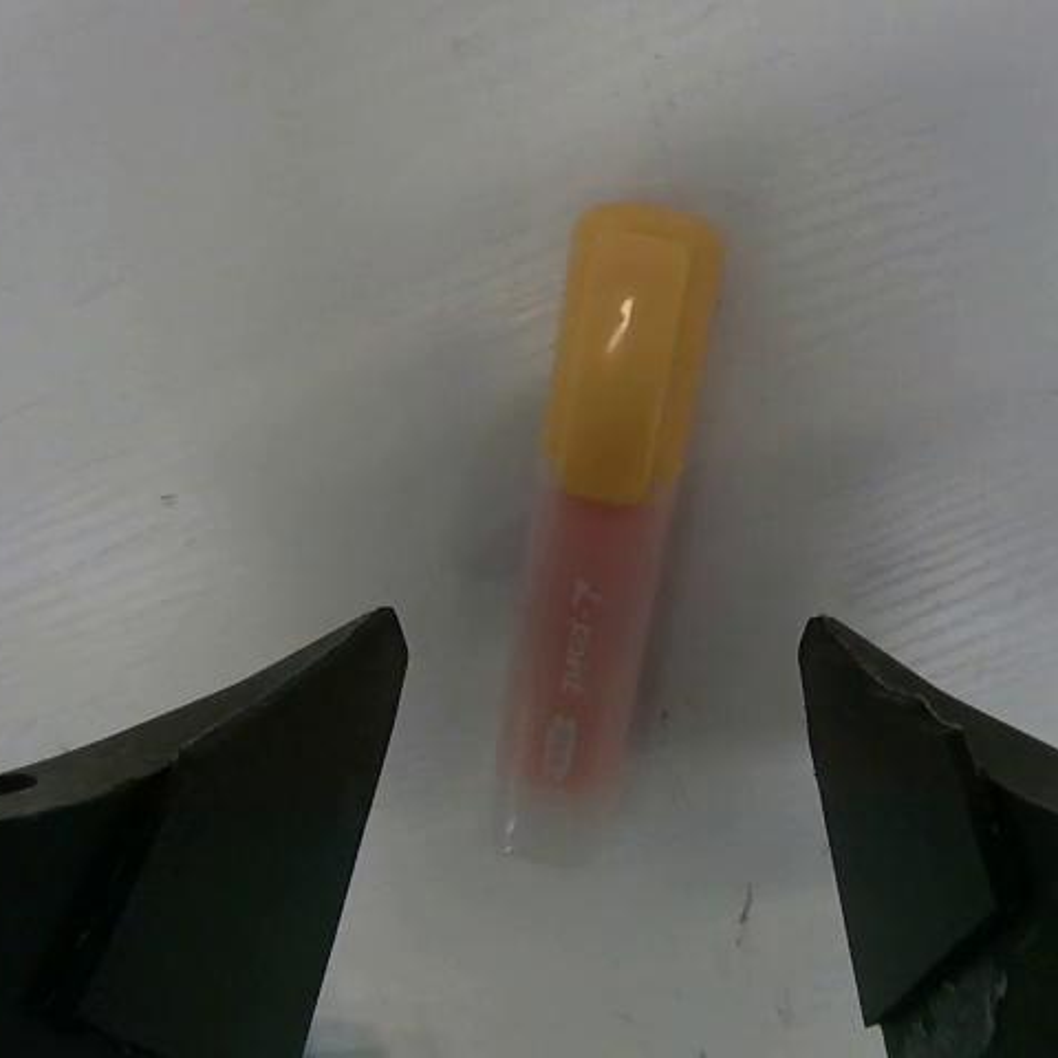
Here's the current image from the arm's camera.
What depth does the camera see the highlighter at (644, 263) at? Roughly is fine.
5 inches
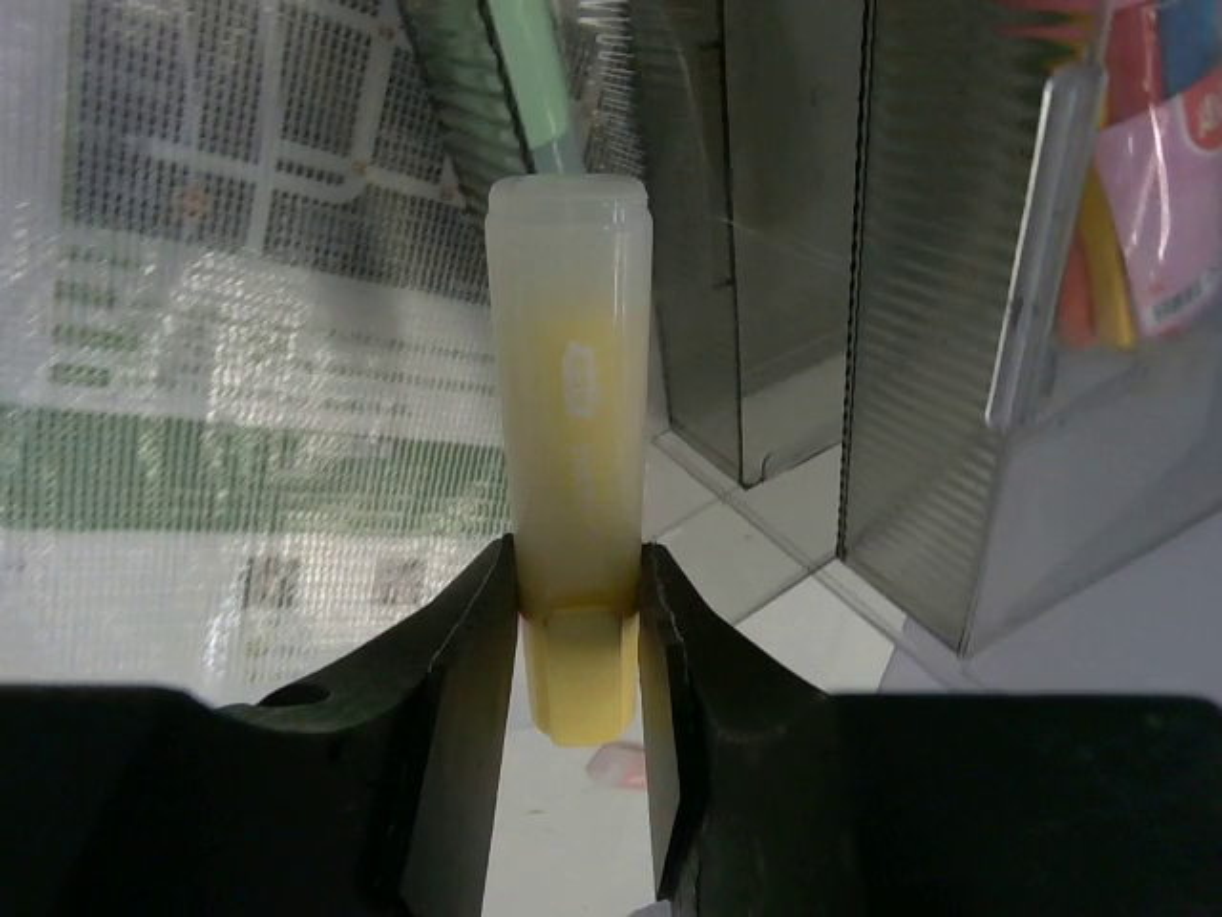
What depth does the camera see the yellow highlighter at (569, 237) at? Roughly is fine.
4 inches
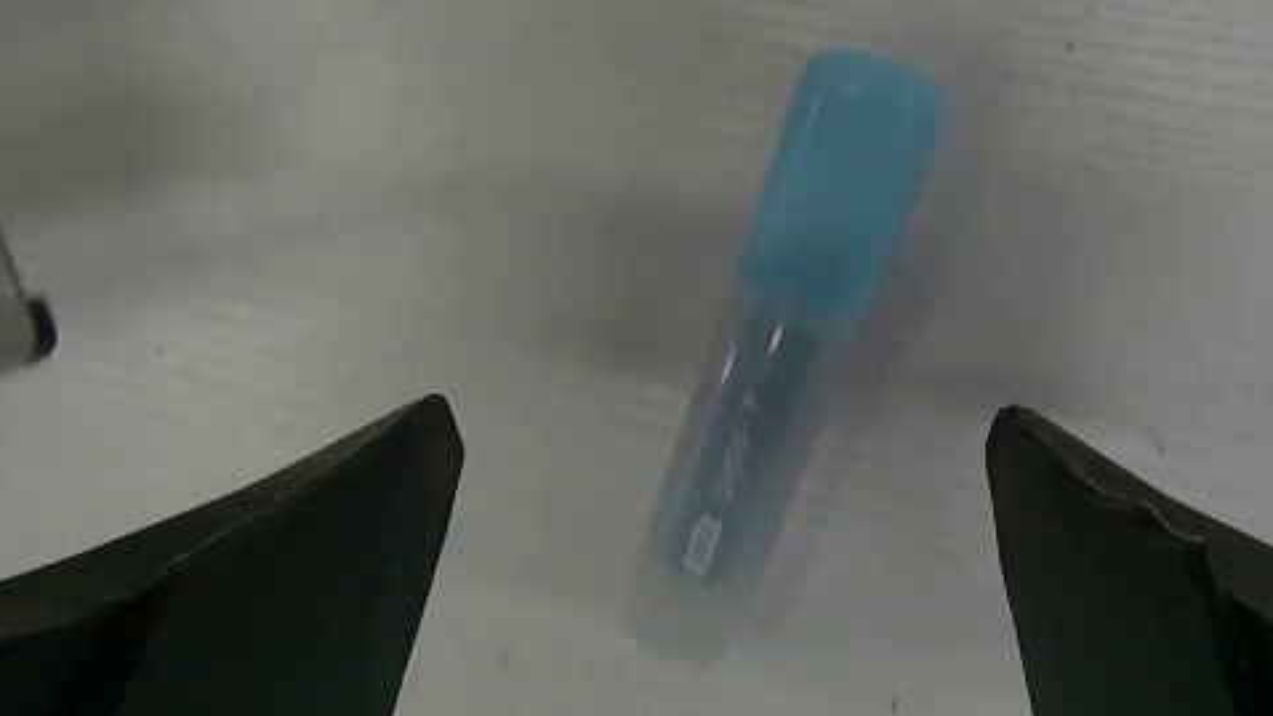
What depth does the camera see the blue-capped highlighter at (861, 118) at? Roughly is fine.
7 inches
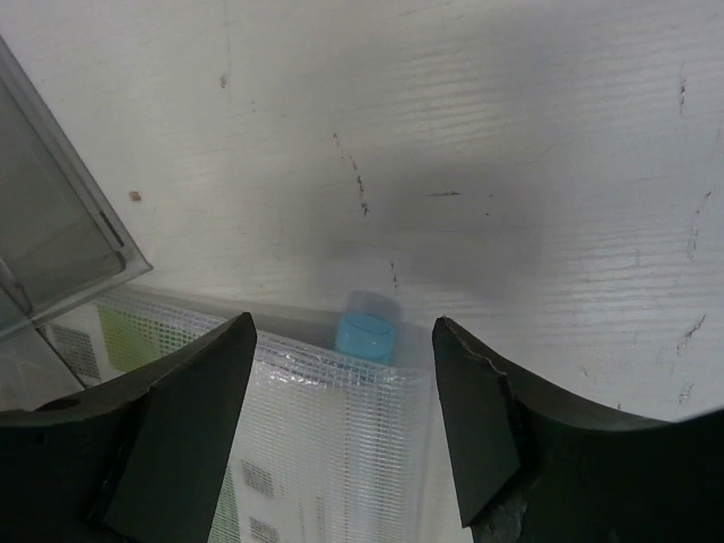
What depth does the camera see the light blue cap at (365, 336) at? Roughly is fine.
7 inches
